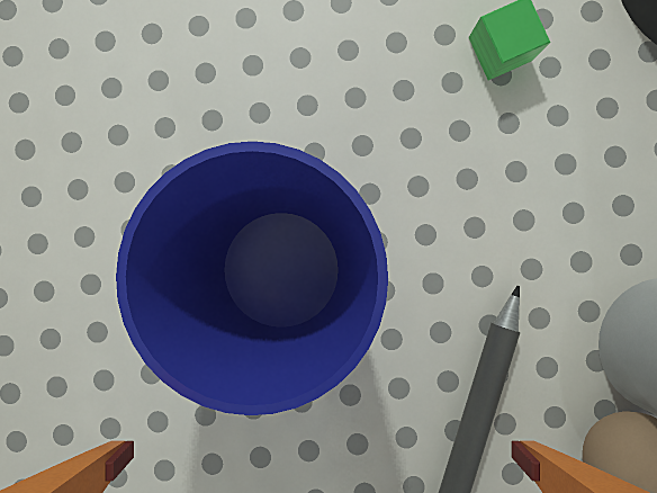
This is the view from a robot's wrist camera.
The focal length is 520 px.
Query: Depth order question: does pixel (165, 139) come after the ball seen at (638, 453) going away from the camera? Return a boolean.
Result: true
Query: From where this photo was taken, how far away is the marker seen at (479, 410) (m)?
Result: The depth is 0.221 m.
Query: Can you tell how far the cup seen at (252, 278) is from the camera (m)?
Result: I'd say 0.233 m.
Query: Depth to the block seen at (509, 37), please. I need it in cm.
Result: I'd estimate 21.4 cm.
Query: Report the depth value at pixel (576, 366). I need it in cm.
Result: I'd estimate 23.3 cm.
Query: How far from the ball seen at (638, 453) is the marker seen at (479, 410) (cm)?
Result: I get 5.8 cm.
